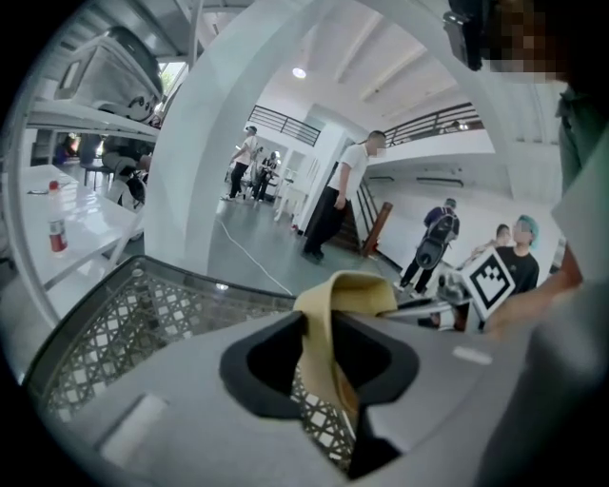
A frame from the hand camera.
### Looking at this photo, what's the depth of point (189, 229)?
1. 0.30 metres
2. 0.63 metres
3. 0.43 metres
3. 0.43 metres

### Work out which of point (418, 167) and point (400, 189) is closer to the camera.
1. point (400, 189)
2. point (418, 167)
2. point (418, 167)

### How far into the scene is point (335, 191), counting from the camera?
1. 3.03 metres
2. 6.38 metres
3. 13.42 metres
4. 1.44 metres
4. 1.44 metres

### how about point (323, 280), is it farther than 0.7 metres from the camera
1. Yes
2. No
1. Yes

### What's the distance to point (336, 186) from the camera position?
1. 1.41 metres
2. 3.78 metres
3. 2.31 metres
1. 1.41 metres

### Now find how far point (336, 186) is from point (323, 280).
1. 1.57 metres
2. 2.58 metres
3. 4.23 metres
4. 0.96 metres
4. 0.96 metres

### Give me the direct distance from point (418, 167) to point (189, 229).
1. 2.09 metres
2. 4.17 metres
2. 4.17 metres

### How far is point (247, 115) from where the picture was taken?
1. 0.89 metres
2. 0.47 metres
2. 0.47 metres

